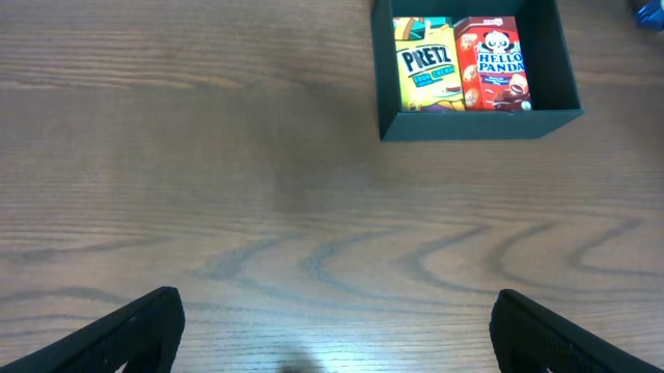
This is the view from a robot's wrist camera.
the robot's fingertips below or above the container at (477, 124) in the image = below
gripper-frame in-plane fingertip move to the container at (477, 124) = 156 mm to the right / 28 mm down
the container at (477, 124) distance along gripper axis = 286 mm
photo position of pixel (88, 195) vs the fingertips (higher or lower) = higher
